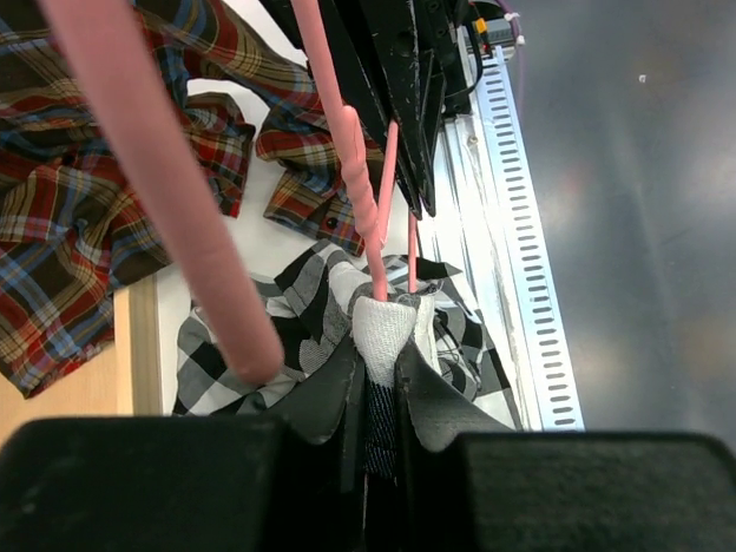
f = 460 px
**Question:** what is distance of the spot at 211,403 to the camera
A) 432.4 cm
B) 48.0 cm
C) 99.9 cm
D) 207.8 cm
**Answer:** B

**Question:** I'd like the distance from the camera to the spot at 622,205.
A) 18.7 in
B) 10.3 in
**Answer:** A

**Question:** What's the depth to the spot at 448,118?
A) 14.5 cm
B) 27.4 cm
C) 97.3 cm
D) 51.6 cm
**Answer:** D

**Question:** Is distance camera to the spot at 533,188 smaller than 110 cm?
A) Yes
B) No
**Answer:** A

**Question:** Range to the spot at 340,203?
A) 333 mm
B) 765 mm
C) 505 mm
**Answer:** C

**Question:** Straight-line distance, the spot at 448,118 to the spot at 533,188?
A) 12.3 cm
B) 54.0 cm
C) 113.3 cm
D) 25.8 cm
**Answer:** A

